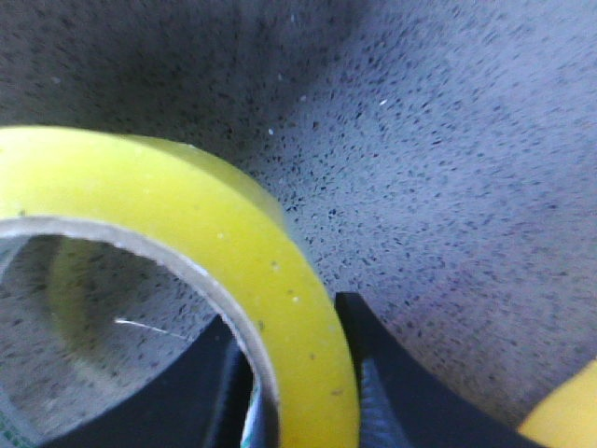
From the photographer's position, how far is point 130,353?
178 mm

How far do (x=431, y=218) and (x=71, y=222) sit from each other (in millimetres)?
156

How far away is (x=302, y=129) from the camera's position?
0.187 metres

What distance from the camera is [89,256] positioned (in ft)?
0.566

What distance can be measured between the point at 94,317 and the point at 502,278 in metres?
0.169

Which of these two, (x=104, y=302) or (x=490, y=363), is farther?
(x=490, y=363)

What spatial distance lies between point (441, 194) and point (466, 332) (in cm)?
6.1

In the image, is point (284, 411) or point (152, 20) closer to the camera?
point (284, 411)

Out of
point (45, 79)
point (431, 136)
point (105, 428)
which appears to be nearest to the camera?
point (105, 428)

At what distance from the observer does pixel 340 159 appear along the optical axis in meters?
0.190

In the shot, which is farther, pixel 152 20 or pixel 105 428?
pixel 152 20

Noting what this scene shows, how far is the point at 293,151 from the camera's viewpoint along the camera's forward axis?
186 millimetres

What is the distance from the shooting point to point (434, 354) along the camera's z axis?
0.198 m

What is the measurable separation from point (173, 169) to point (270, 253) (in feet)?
0.070

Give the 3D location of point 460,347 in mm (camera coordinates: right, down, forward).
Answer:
(71, 58, 199)

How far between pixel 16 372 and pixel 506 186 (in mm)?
206

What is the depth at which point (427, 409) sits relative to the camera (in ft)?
0.216

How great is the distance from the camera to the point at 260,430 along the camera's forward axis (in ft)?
0.194

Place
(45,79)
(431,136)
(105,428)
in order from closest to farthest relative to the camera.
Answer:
(105,428), (45,79), (431,136)

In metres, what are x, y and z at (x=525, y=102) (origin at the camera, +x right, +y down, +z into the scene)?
(0.102, -0.049, 0.205)

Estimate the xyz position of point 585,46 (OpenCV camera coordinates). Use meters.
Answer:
(0.132, -0.076, 0.211)

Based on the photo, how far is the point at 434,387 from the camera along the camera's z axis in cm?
7.2

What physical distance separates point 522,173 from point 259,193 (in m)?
0.123
